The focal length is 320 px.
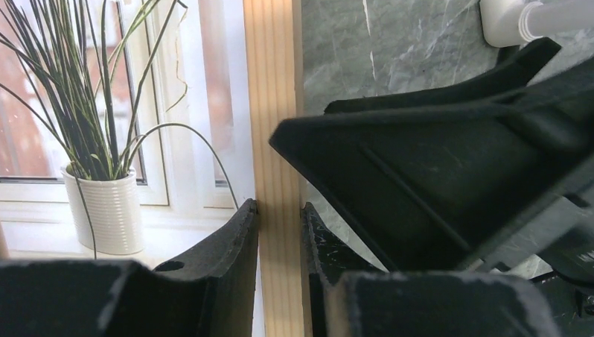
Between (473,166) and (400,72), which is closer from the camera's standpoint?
(473,166)

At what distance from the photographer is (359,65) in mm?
303

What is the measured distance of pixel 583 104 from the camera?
0.284 ft

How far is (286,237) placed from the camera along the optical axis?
0.484 ft

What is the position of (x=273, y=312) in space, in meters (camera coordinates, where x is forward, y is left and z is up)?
(0.161, 0.012, -0.072)

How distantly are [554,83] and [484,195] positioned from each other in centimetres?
3.7

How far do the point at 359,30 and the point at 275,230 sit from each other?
224 mm

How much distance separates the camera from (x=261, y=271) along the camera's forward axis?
15.7cm

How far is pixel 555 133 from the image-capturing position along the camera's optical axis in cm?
8.7

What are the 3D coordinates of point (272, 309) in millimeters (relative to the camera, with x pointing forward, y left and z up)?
(160, 13, -71)

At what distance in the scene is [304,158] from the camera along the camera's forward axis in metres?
0.12

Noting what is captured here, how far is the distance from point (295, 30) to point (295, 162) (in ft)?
0.17

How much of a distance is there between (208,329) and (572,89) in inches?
4.08

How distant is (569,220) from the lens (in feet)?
0.30

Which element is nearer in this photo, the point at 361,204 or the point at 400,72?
the point at 361,204

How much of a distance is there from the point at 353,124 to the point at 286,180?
4.2 centimetres

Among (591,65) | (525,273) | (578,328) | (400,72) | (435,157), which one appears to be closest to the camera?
(591,65)

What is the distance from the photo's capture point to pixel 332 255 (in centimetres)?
8.5

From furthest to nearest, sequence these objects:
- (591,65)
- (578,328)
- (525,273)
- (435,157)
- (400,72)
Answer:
(578,328) > (525,273) > (400,72) > (435,157) > (591,65)

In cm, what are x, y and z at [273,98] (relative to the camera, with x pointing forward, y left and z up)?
(13.3, 1.0, 2.9)

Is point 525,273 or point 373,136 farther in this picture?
point 525,273

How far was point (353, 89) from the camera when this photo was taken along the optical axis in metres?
0.31

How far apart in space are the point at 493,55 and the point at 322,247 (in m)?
0.34
